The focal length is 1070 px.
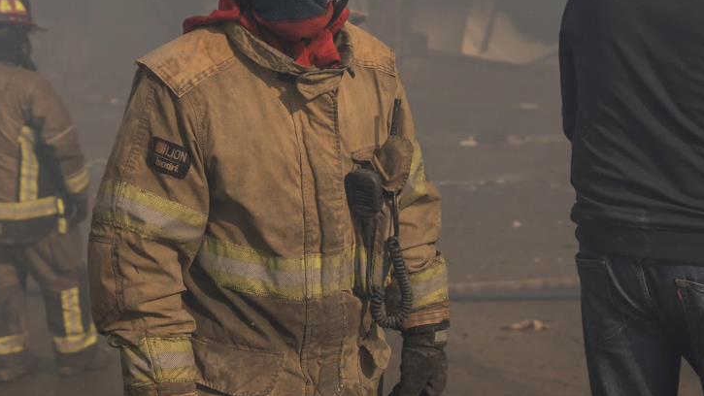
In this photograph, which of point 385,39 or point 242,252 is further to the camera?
point 385,39

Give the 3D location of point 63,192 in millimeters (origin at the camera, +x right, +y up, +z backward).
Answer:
(-1849, 33, -6771)

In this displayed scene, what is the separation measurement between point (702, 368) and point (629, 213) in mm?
473

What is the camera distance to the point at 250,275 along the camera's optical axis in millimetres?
2712

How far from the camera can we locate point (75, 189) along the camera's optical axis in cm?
677

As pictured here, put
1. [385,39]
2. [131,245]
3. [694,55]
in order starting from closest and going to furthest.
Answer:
[131,245]
[694,55]
[385,39]

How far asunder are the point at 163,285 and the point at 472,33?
61.9ft

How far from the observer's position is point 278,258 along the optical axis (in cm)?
270

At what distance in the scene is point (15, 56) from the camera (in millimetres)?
6803

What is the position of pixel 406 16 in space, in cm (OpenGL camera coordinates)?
(97, 327, -1942)

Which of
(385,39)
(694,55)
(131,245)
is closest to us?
(131,245)

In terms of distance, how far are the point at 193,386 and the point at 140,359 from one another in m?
0.16

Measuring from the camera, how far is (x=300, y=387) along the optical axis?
276cm

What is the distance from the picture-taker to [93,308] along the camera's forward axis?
8.68ft

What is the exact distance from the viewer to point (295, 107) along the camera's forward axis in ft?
8.93

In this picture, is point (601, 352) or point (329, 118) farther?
point (601, 352)

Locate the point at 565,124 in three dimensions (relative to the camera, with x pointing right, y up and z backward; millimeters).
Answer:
(715, 247, -3667)

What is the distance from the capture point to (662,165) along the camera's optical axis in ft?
10.3

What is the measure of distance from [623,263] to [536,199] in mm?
9363

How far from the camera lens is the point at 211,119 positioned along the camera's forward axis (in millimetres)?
2622

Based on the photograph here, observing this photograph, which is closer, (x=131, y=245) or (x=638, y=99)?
(x=131, y=245)

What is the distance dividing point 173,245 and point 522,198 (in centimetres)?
1018

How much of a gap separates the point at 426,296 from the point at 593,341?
0.61m
